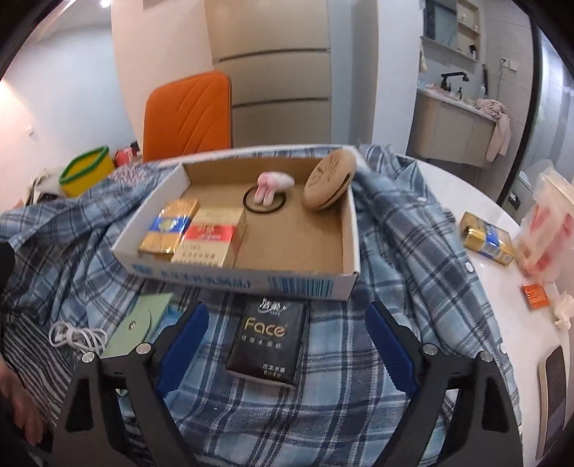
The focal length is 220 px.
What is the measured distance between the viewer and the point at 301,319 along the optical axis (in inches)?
5.94

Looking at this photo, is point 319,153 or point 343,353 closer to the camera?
point 343,353

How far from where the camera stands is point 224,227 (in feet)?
0.70

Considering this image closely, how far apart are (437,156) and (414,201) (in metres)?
1.29

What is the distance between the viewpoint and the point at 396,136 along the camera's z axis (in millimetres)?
1024

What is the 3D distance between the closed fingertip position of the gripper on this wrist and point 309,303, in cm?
5.6

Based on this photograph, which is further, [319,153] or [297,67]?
[297,67]

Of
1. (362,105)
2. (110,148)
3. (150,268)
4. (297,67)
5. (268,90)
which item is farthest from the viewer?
(110,148)

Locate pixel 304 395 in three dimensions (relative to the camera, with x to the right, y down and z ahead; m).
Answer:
(0.013, 0.107, 0.127)

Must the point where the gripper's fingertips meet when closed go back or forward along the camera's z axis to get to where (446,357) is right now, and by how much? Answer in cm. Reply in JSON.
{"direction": "back", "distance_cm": 7.4}

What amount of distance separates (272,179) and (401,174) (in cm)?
19.4

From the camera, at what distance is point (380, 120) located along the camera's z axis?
964 millimetres

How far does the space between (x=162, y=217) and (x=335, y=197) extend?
20.5 centimetres

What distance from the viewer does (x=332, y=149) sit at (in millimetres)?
383

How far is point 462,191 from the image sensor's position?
0.30 metres

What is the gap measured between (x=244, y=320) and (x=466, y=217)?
289mm

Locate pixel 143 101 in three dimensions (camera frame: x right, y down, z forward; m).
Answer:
(-1.079, -1.058, 1.138)

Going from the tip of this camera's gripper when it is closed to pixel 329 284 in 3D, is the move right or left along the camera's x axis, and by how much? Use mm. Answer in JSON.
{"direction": "right", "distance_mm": 30}

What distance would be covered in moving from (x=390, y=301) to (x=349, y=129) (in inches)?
61.71

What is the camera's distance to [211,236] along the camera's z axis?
20.6 centimetres

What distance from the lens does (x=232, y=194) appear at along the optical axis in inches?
11.50

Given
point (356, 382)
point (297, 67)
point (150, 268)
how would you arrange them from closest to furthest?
point (356, 382), point (150, 268), point (297, 67)

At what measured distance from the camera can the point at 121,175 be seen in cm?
34.8

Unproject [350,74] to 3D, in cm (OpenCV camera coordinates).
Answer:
(43.1, -113.0, 112.3)

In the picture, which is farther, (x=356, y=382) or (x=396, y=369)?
(x=356, y=382)

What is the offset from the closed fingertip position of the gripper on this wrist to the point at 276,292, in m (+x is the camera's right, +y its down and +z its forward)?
(-0.009, 0.005, 0.049)

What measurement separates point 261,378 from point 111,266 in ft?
0.79
